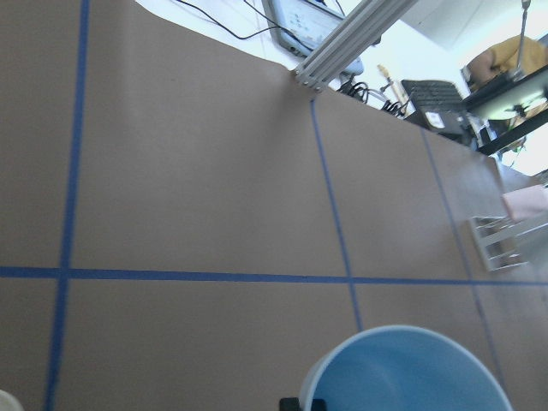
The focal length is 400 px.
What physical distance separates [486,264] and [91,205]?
671mm

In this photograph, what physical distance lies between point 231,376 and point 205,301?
78mm

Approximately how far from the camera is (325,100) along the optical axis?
708 mm

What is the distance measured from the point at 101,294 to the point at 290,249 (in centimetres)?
23.0

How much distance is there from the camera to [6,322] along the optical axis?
1.044 ft

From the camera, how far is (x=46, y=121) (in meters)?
0.419

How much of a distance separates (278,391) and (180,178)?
0.260 m

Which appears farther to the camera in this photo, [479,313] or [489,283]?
[489,283]

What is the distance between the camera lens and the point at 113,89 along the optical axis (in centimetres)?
48.2

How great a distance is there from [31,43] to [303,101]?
394 mm

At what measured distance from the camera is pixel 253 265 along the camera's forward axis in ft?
1.531

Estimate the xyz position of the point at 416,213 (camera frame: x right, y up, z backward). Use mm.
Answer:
(246, -10, -690)

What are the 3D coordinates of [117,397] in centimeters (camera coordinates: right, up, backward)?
(-13.2, -16.0, -33.4)

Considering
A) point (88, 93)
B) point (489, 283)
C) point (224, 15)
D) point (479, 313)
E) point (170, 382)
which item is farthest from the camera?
point (224, 15)

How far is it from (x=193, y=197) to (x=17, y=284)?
0.643 ft

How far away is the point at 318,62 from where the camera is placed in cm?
73.3

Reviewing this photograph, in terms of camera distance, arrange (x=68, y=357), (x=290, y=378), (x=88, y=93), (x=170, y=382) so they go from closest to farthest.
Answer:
1. (x=68, y=357)
2. (x=170, y=382)
3. (x=290, y=378)
4. (x=88, y=93)

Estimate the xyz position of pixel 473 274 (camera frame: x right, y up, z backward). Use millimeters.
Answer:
(348, -116, -694)

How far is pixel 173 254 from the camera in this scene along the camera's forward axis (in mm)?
421

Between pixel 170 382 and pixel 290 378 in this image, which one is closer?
pixel 170 382

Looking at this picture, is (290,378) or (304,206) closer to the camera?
(290,378)

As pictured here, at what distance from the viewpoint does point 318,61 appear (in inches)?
28.79

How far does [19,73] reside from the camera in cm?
42.8
